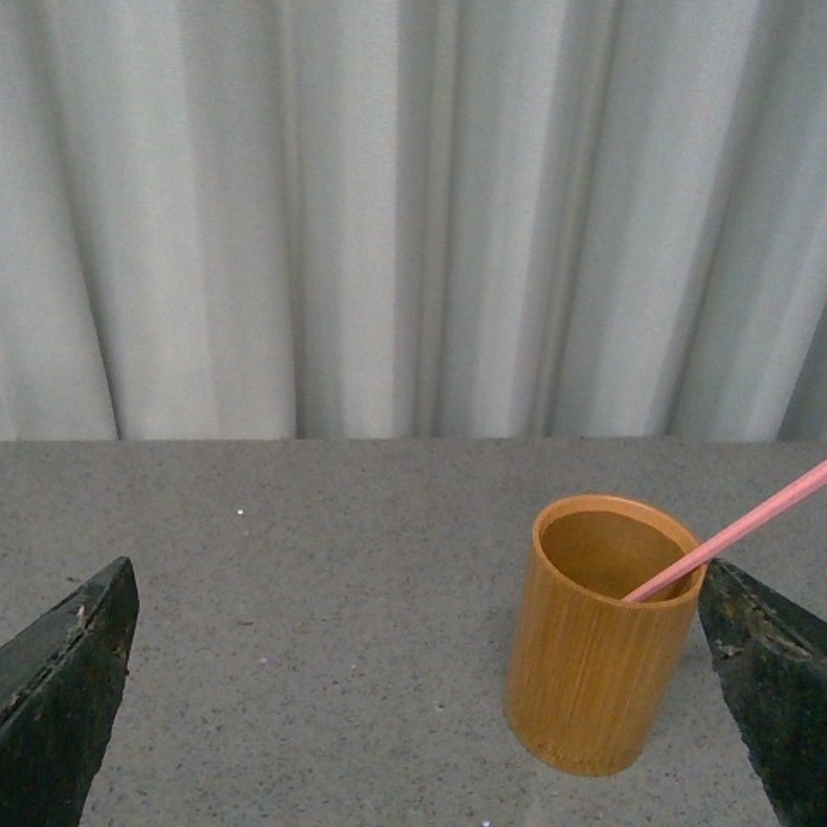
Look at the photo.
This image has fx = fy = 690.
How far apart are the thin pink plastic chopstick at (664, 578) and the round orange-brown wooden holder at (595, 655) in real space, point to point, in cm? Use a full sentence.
The thin pink plastic chopstick at (664, 578) and the round orange-brown wooden holder at (595, 655) are 4.9 centimetres apart.
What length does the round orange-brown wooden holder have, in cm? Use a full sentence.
The length of the round orange-brown wooden holder is about 14.9 centimetres.
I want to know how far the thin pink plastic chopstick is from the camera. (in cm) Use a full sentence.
Judging by eye, the thin pink plastic chopstick is 32.4 centimetres from the camera.
